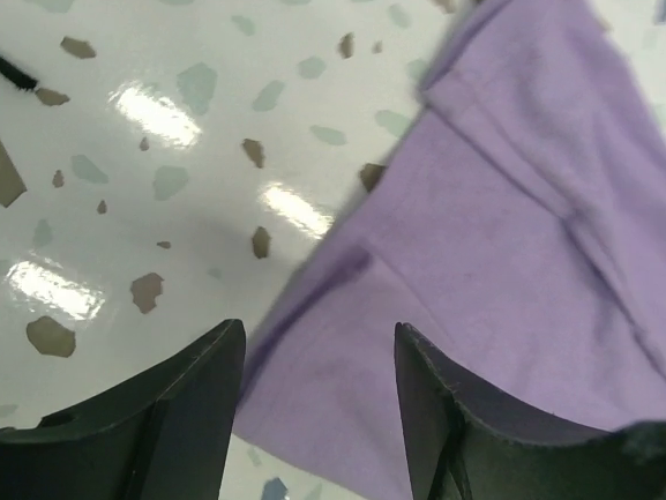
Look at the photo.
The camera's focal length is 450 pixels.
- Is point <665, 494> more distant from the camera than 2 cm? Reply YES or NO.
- YES
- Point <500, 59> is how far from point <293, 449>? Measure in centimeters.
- Around 20.8 cm
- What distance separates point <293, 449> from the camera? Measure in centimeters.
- Around 21.2 cm
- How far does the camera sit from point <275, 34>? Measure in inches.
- Around 7.2 in
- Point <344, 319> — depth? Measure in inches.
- Around 8.3 in
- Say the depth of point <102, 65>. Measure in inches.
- Around 6.6 in
